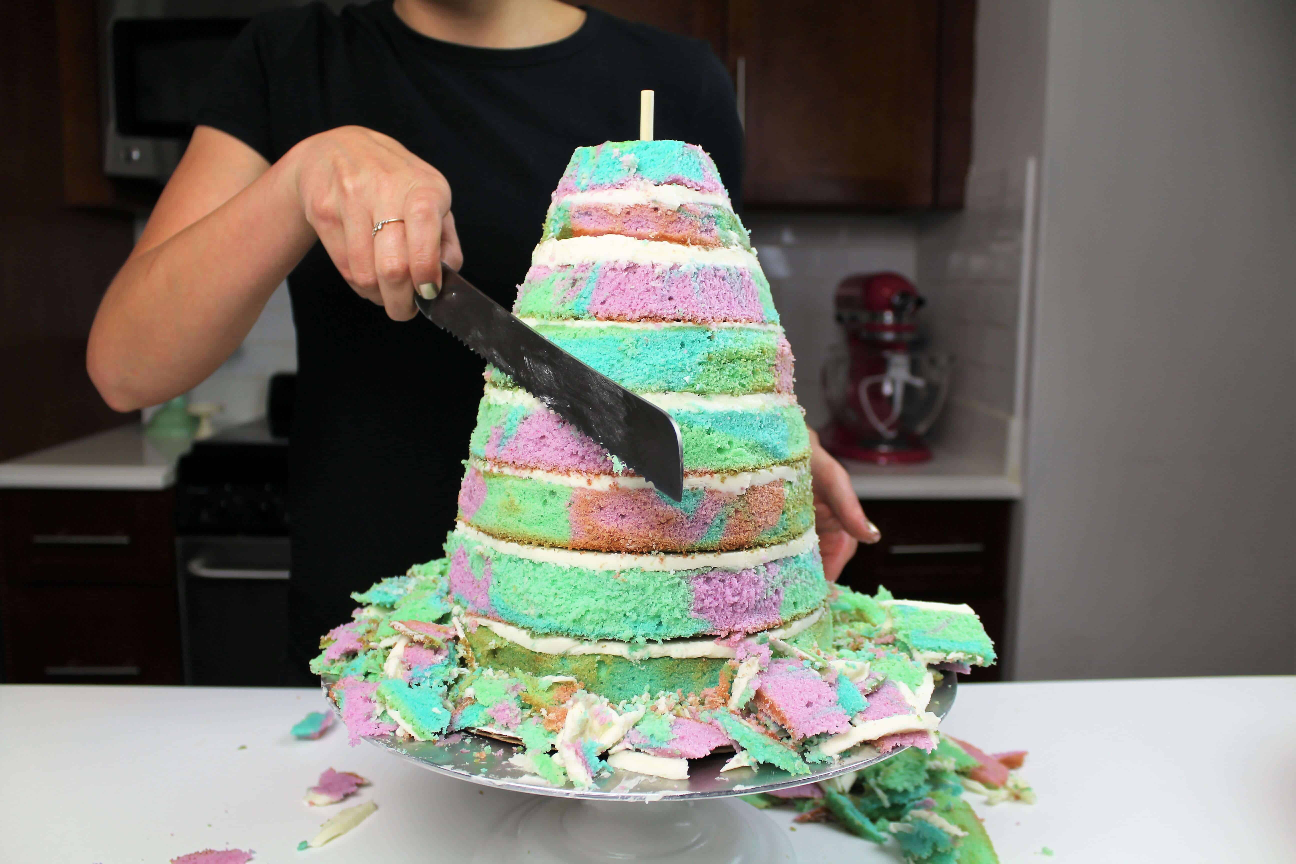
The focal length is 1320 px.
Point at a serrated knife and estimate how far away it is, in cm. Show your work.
Position in the image: (561, 381)
Endpoints: (414, 293), (683, 472)
Apparent size = √((683 - 414)² + (472 - 293)²) = 323 px
Physical size ≈ 17.4 cm
Distance from the camera = focal length · physical size / apparent size = 1320 · 17.4 / 323 = 71.1 cm
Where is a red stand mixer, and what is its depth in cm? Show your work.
Position in the image: (881, 375)
Endpoints: (879, 273), (884, 464)
Apparent size = √((884 - 879)² + (464 - 273)²) = 191 px
Physical size ≈ 30.0 cm
Distance from the camera = focal length · physical size / apparent size = 1320 · 30.0 / 191 = 207.3 cm
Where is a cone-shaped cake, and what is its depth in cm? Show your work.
Position in the image: (635, 561)
Endpoints: (640, 768), (651, 141)
Apparent size = √((651 - 640)² + (768 - 141)²) = 627 px
Physical size ≈ 36.0 cm
Distance from the camera = focal length · physical size / apparent size = 1320 · 36.0 / 627 = 75.8 cm
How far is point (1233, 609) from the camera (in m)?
1.897
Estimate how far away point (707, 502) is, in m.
0.746
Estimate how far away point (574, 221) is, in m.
0.784
